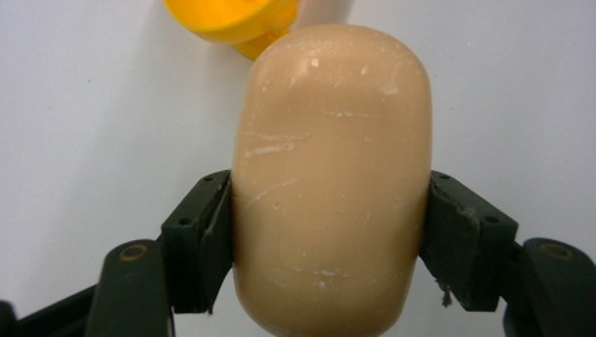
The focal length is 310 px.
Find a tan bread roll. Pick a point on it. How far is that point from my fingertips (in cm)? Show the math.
Where the fingertips would meet: at (324, 188), depth ≈ 11.4 cm
Tan bread roll: at (332, 166), depth ≈ 7.8 cm
Ahead = object depth − fingertip depth = 7.8 − 11.4 = -3.6 cm
Right of the fingertips ≈ -0.1 cm
Down from the fingertips ≈ -0.8 cm
Straight-line distance = √(ahead² + right² + down²) = √((-3.6)² + (-0.1)² + (-0.8)²) = 3.7 cm
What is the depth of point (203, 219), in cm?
7.3
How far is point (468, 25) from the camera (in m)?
0.189
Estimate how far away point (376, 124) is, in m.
0.077
